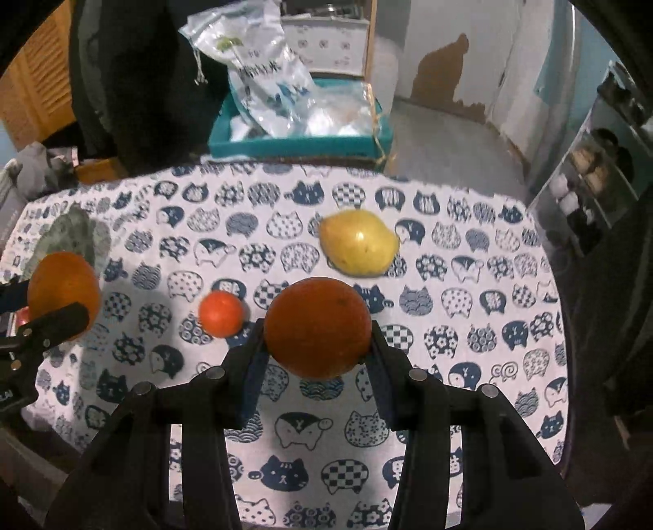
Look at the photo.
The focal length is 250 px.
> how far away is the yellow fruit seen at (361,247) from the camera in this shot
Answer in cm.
22.7
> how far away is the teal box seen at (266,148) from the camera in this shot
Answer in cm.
41.1
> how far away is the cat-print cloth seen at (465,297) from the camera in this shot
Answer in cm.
25.4
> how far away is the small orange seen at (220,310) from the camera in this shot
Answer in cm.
20.6
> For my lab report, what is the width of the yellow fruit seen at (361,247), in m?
0.076
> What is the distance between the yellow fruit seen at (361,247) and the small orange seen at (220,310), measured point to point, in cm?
13.7
